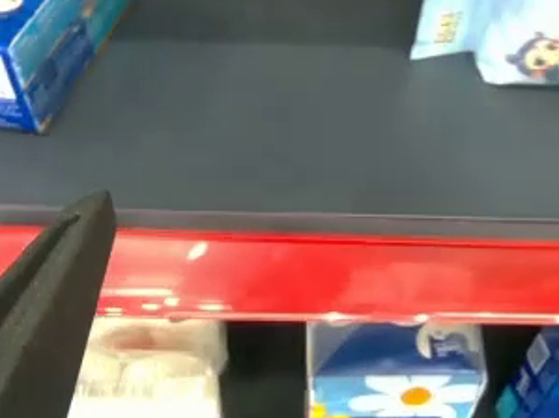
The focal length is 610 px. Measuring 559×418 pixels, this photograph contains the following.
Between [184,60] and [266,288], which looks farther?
[184,60]

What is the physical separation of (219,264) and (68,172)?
0.287ft

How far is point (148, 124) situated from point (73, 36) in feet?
0.22

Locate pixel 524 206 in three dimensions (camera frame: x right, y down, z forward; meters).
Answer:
(0.113, -0.001, 0.283)

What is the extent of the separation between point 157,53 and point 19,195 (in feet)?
0.42

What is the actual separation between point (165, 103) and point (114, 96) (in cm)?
2.9

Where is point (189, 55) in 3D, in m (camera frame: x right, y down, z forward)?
(-0.052, -0.090, 0.367)

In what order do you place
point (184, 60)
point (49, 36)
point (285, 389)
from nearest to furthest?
point (49, 36) < point (184, 60) < point (285, 389)

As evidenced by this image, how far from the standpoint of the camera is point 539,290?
0.27 m

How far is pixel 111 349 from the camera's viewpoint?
0.54m

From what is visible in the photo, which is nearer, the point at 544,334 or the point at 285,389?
the point at 544,334

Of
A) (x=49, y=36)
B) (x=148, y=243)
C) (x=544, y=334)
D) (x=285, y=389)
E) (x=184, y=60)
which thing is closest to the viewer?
(x=148, y=243)

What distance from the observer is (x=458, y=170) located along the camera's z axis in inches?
11.76

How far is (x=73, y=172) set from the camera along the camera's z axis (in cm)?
29.4

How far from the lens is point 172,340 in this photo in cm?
59.8

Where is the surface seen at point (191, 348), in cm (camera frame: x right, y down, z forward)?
(-8.5, 13.6, 59.9)

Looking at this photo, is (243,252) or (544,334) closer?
(243,252)

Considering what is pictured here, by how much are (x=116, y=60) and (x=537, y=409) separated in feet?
1.57

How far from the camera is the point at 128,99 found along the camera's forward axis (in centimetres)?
33.6

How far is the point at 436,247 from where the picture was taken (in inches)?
10.60

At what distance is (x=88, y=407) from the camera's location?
498 millimetres

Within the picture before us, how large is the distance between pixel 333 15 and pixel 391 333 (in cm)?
24.1

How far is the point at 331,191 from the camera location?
0.29 meters
